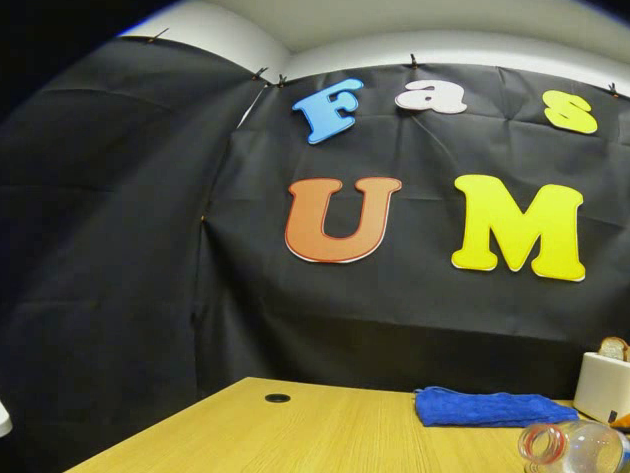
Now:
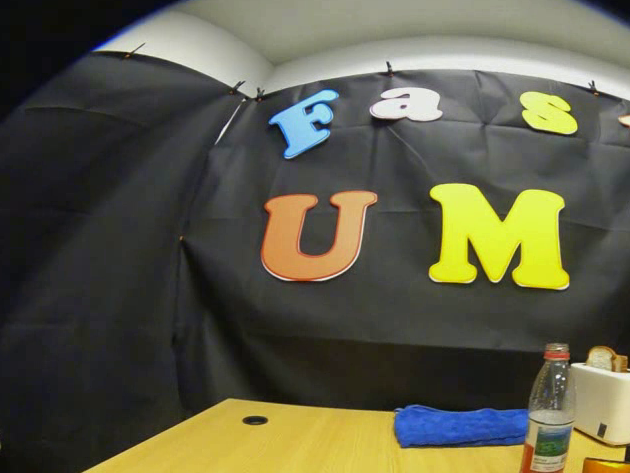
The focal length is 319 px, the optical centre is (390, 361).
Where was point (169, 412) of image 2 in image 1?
[186, 391]
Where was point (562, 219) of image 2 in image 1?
[580, 214]
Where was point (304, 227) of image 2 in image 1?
[328, 210]
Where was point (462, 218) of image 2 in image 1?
[485, 208]
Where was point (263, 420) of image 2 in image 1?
[285, 398]
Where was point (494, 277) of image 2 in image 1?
[514, 266]
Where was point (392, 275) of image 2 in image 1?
[415, 260]
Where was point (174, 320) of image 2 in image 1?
[193, 299]
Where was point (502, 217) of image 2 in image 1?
[523, 209]
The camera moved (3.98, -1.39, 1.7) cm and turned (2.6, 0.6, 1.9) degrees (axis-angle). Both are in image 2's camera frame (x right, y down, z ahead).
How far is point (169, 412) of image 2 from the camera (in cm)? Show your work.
Same point in image 1: (186, 391)
Lens distortion: too large to triangulate
Depth by eye ~ 72.8 cm
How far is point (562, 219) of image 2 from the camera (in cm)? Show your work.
Same point in image 1: (580, 214)
Lens distortion: too large to triangulate
Depth by eye ~ 65.2 cm
